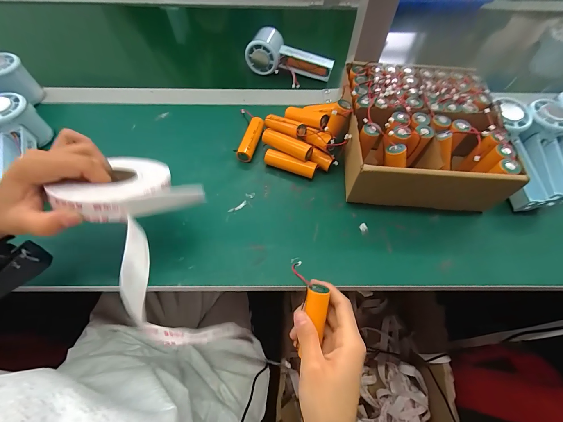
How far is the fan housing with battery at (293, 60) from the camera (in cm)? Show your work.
Endpoints: (250, 40), (326, 82)
Actual span ~ 15.3 cm
Span in pixels = sqrt((326 - 250)**2 + (82 - 40)**2) = 87 px
Focal length ~ 260 px
Distance from the camera = focal length * actual span / span in pixels = 260 * 15.3 / 87 = 45.7 cm
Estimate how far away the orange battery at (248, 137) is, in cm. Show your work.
Endpoints: (259, 117), (241, 161)
Actual span ~ 7.0 cm
Span in pixels = sqrt((259 - 241)**2 + (161 - 117)**2) = 48 px
Distance from the camera = focal length * actual span / span in pixels = 260 * 7.0 / 48 = 37.9 cm
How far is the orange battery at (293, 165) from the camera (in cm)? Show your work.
Endpoints: (264, 155), (314, 171)
Actual span ~ 7.3 cm
Span in pixels = sqrt((314 - 264)**2 + (171 - 155)**2) = 52 px
Distance from the camera = focal length * actual span / span in pixels = 260 * 7.3 / 52 = 36.5 cm
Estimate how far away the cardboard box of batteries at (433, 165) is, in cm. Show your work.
Endpoints: (345, 176), (527, 176)
Actual span ~ 24.6 cm
Span in pixels = 527 - 345 = 182 px
Distance from the camera = focal length * actual span / span in pixels = 260 * 24.6 / 182 = 35.1 cm
